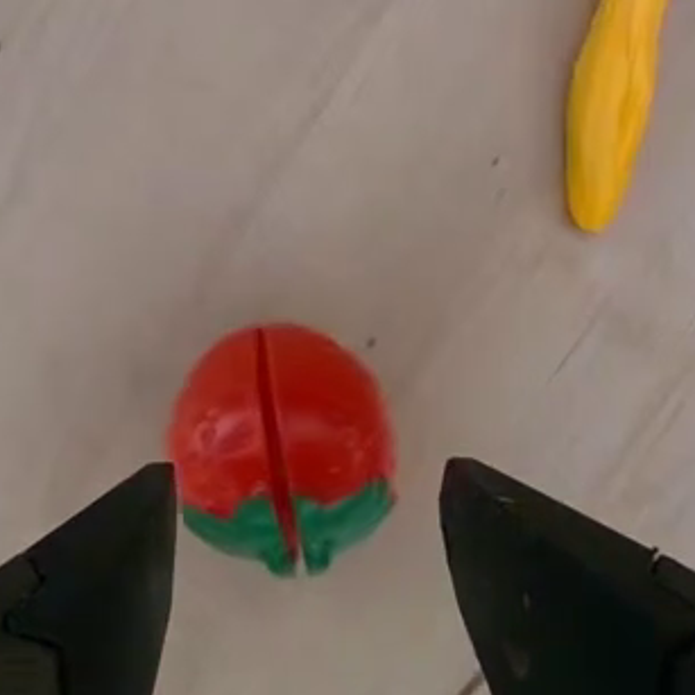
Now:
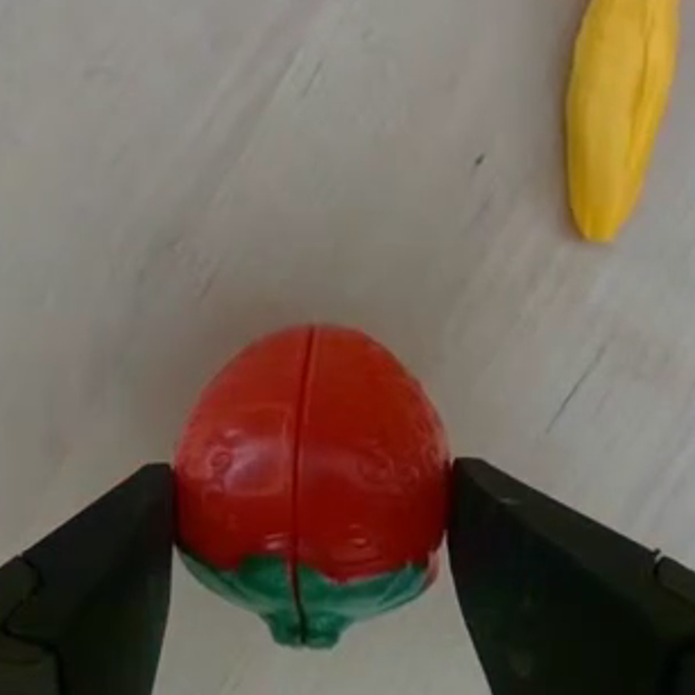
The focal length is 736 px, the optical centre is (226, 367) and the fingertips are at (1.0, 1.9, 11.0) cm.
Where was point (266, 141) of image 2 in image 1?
[319, 143]
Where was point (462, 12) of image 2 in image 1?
[485, 43]
